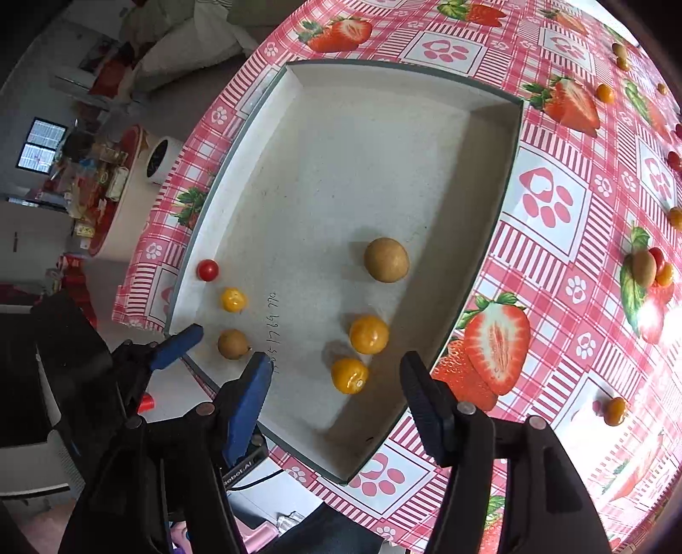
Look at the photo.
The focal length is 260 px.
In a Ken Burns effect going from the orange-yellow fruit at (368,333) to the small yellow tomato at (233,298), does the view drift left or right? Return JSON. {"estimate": "left"}
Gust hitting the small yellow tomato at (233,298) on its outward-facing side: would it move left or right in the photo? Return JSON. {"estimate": "right"}
